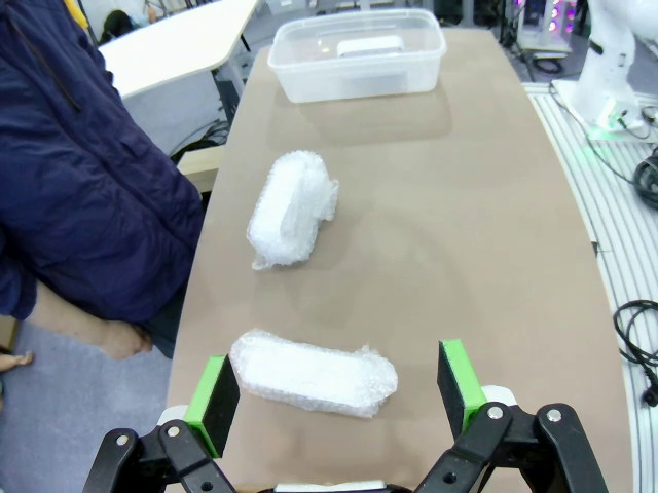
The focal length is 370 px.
Between point (379, 228) and point (58, 399), what's the distance?
1) 397.2 centimetres
2) 194.4 centimetres
3) 811.6 centimetres
4) 95.2 centimetres
2

From where the camera sits, does point (152, 308) lie nearer than point (379, 228)?
1) No
2) Yes
1

Depth reading at point (242, 471)?
1) 81.2 centimetres
2) 38.4 centimetres
3) 18.2 centimetres
2

Is point (316, 133) more distant from the camera than 200 centimetres?
1) Yes
2) No
2

Is point (58, 399) out past 280 centimetres from the camera?
1) No
2) Yes
1

I'm trying to figure out if point (10, 203) or point (587, 180) is closer to the camera. Which?
1) point (10, 203)
2) point (587, 180)
1

So how far is point (316, 133) from point (242, 471)?
1) 34.4 centimetres
2) 55.1 centimetres
2

